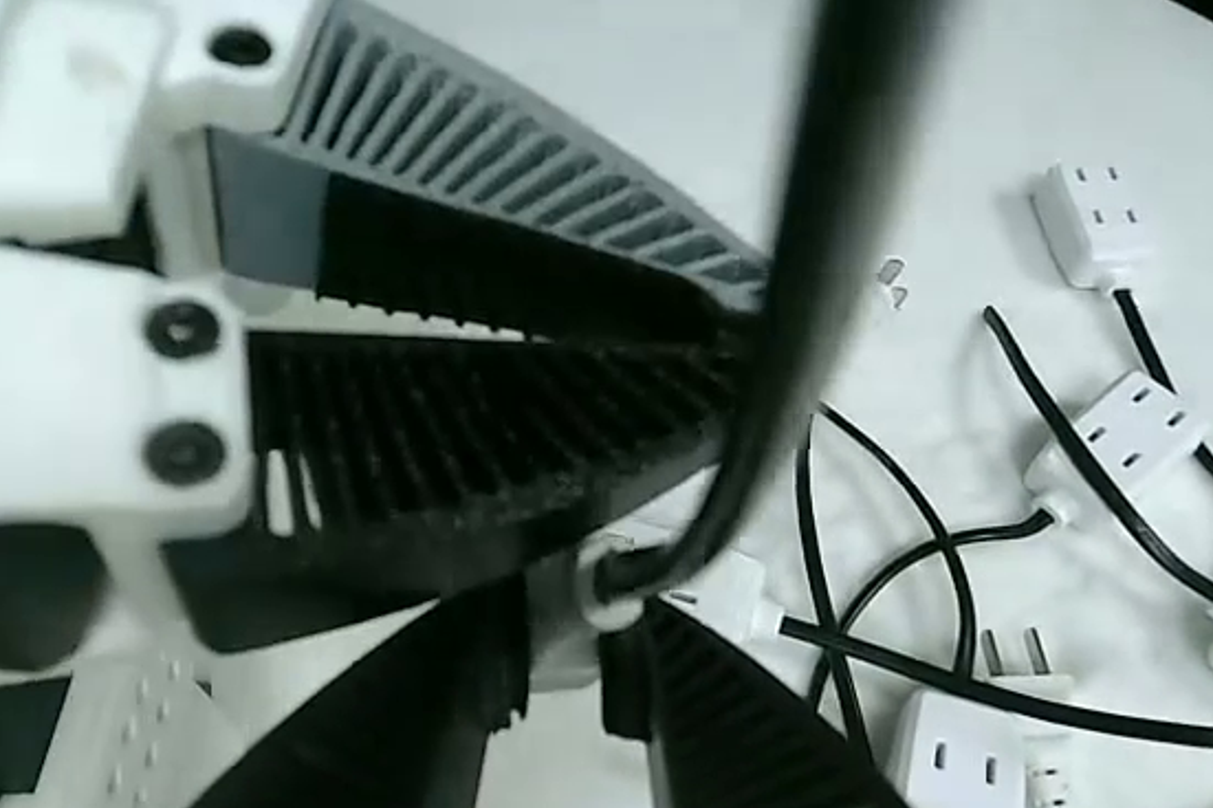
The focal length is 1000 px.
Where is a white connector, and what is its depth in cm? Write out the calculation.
Pixel: (1090, 216)
Opposite edges: (1070, 167), (1118, 287)
Size in pixels = sqrt((1118 - 1070)**2 + (287 - 167)**2) = 129 px
Physical size ~ 5.0 cm
Depth = focal length * physical size / size in pixels = 1000 * 5.0 / 129 = 38.8 cm
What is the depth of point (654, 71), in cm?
44.9
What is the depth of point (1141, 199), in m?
0.367
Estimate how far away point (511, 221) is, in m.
0.096
